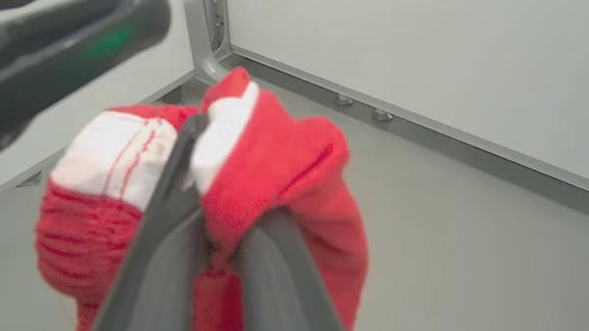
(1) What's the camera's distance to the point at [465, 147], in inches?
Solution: 37.6
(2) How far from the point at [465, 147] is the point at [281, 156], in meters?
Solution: 0.919
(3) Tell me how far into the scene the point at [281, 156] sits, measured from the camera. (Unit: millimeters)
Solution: 90
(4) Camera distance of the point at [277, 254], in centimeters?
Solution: 7.5
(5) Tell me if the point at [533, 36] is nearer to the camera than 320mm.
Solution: nope
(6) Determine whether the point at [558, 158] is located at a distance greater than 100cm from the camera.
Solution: nope
